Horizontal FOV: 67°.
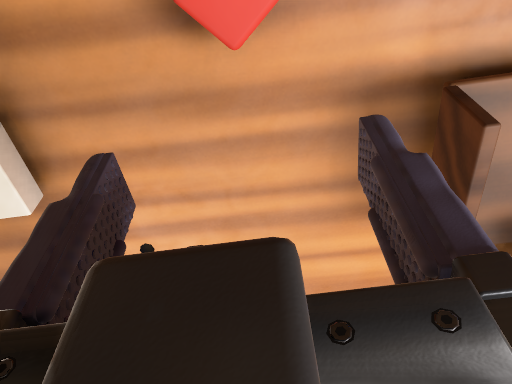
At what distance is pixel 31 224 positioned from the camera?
0.380 meters

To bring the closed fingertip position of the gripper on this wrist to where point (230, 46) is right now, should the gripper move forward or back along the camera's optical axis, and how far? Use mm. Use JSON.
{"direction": "forward", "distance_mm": 78}

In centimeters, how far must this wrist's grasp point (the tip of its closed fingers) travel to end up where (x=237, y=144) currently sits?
17.8

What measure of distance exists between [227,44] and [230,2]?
0.078 ft

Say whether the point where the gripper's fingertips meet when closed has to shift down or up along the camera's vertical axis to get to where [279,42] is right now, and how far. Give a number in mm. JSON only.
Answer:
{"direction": "up", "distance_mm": 97}

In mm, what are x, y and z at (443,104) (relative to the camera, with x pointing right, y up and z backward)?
(126, 59, -261)

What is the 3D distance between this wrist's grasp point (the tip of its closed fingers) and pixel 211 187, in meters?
0.205

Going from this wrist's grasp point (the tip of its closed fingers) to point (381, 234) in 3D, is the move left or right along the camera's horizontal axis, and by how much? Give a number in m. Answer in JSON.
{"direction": "right", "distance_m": 0.048}

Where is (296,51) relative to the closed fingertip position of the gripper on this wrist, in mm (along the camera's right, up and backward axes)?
(36, 92, -129)

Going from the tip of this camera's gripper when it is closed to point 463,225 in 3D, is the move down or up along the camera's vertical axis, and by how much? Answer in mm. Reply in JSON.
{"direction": "down", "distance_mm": 19}

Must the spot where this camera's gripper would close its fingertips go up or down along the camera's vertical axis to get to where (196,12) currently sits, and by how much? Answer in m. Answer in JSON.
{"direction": "up", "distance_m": 0.091}

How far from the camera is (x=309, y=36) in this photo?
0.922ft

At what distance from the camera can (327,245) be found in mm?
410

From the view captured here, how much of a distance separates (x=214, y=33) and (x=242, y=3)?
0.078 feet

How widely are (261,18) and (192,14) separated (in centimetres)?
4.0

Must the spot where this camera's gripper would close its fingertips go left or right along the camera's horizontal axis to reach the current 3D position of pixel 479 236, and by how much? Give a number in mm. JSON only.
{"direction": "right", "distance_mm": 59}

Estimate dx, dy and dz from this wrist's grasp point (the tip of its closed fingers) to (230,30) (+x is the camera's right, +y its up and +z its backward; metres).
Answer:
(-0.008, 0.084, -0.071)

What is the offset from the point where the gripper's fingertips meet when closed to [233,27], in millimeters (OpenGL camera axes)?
(-7, 85, -70)

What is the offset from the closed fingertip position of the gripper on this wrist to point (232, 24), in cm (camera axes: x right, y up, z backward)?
(-0.7, 8.7, -6.9)

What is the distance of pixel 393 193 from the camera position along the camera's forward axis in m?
0.110
